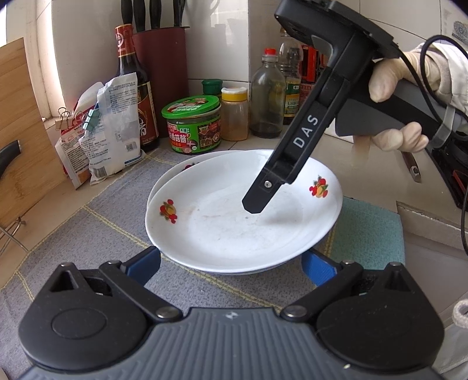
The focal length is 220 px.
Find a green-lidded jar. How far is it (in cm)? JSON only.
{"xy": [194, 126], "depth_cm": 33.6}
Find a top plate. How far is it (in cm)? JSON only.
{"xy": [197, 221], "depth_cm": 19.4}
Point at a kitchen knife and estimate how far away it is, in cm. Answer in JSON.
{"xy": [142, 20], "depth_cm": 31.2}
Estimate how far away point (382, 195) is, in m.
0.28
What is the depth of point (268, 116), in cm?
39.2
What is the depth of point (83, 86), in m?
0.30
